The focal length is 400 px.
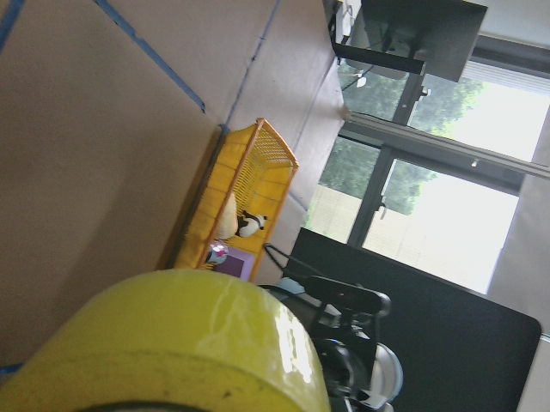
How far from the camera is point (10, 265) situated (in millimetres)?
402

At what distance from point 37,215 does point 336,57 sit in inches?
37.97

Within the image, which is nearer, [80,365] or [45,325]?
[80,365]

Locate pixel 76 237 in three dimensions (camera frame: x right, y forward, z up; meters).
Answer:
(-0.235, 0.471, -0.034)

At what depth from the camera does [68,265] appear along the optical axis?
0.47 metres

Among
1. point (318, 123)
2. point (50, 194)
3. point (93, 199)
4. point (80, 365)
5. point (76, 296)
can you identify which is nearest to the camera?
point (80, 365)

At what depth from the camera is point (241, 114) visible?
2.448 ft

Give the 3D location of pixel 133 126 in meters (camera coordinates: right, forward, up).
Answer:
(-0.175, 0.495, 0.101)

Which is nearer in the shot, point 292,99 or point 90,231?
point 90,231

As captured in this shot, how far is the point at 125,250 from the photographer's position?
0.56 m

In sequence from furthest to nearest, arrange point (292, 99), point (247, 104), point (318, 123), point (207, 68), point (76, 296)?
point (318, 123) → point (292, 99) → point (247, 104) → point (207, 68) → point (76, 296)

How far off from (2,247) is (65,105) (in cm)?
15.2

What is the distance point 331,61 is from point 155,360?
43.87 inches

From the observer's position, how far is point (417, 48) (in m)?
1.23

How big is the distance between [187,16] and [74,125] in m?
0.21

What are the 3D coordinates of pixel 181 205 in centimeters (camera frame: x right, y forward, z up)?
(-15.5, 66.3, 0.5)

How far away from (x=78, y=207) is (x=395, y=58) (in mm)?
1064

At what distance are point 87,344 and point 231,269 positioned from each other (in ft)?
2.32

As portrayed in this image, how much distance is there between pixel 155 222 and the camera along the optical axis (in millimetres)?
609

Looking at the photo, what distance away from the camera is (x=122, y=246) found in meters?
0.56

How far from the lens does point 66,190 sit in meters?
0.43

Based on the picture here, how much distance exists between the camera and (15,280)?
1.356ft

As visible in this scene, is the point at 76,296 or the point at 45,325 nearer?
the point at 45,325
